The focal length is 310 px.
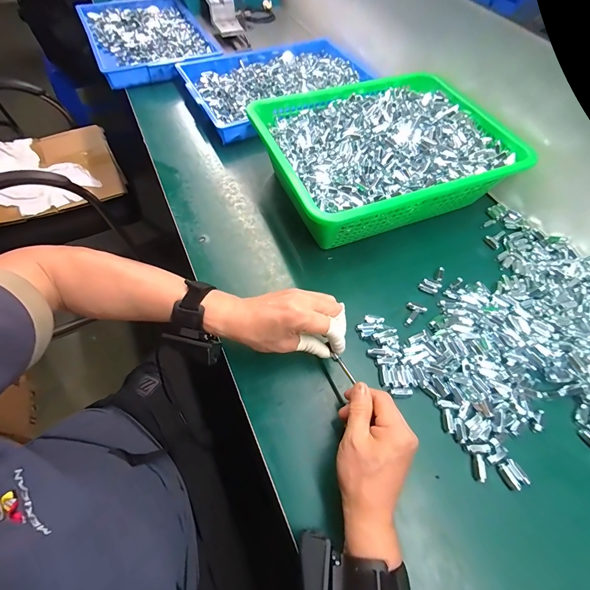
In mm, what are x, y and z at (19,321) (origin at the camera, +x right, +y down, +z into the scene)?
(-232, 22, 261)

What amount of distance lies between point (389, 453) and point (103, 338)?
4.044ft

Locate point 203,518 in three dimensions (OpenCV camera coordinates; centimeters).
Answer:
(-13.9, 33.8, 46.8)

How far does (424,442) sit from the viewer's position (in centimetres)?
37.5

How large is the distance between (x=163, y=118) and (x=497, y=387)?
83.5cm

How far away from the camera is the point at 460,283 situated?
48.1cm

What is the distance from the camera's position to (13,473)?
22.1 cm

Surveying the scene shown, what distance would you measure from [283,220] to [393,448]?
37.5cm

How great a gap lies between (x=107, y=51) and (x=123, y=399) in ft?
2.938

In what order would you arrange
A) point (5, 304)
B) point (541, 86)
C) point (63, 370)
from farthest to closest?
1. point (63, 370)
2. point (541, 86)
3. point (5, 304)

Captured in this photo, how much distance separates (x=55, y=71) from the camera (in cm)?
129.9

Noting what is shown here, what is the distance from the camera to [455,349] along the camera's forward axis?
0.414 m

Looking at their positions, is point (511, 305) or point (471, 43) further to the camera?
point (471, 43)

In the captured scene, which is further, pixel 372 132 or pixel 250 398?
pixel 372 132

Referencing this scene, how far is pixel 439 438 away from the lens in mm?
374

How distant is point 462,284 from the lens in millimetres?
481

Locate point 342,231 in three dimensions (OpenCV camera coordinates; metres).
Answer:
(0.071, -0.094, 0.459)

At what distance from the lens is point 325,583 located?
10.68 inches

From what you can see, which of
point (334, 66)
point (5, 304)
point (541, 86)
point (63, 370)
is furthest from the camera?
point (63, 370)

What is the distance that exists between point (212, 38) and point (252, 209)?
63.0 centimetres

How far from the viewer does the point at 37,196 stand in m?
0.941

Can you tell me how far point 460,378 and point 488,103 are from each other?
507 mm

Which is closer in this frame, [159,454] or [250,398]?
[250,398]
